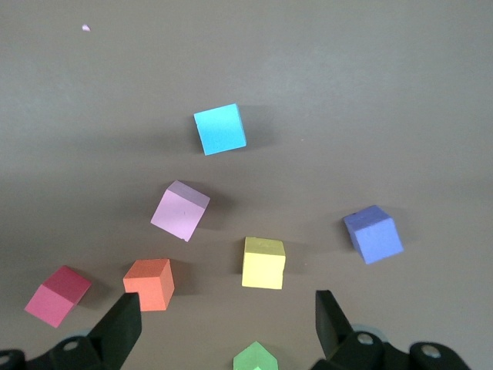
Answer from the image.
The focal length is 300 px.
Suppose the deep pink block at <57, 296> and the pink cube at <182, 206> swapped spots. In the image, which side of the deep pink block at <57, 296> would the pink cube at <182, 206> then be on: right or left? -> left
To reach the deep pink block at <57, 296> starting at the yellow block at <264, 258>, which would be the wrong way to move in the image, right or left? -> right
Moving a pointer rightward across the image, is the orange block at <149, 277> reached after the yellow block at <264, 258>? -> no
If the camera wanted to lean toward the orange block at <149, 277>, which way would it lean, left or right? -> left
